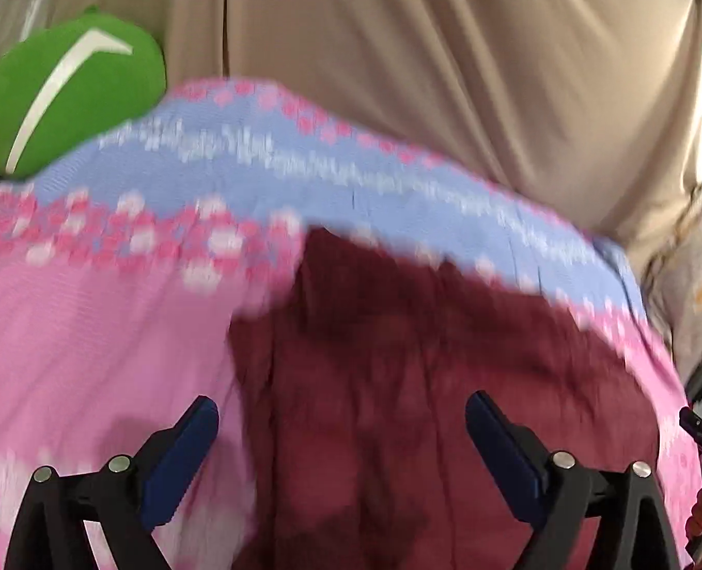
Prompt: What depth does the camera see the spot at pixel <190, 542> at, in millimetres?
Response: Roughly 127 millimetres from the viewpoint.

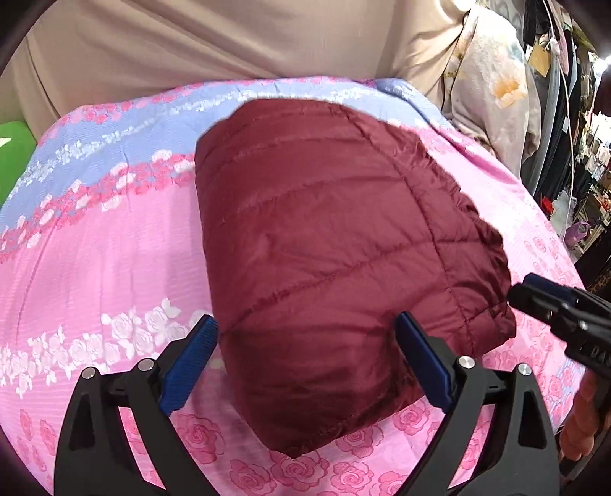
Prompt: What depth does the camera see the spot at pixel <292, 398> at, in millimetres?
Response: Roughly 96 millimetres from the viewpoint.

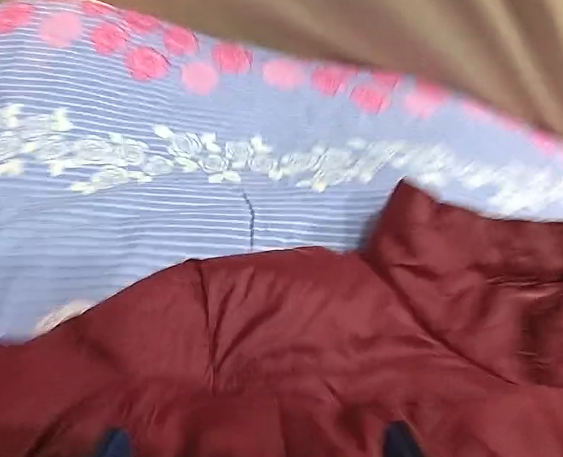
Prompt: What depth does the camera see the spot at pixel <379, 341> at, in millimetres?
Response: Roughly 232 millimetres from the viewpoint.

